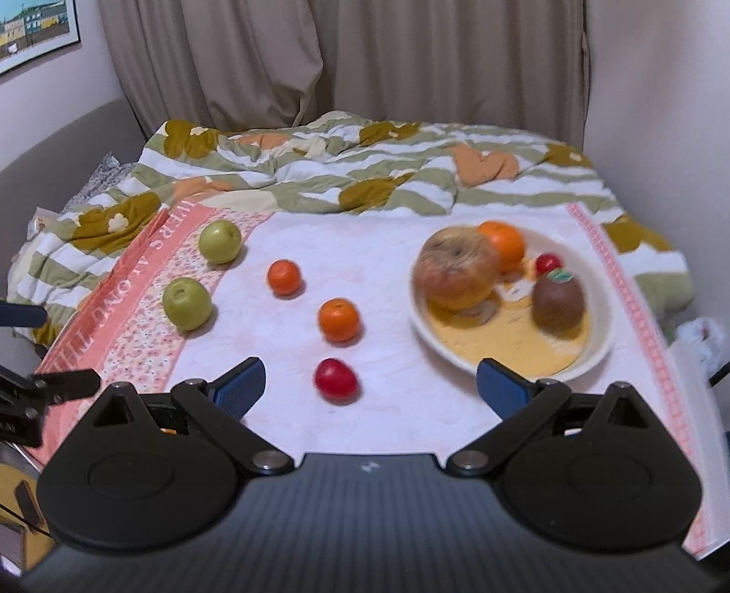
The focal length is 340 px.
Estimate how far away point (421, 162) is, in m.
0.951
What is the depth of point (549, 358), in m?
0.257
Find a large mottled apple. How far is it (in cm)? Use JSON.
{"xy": [456, 269], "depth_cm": 26.4}
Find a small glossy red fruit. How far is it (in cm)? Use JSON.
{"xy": [335, 376], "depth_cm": 25.0}
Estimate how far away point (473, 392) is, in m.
0.249
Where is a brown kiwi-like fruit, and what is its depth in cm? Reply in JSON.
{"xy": [559, 299], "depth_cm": 25.7}
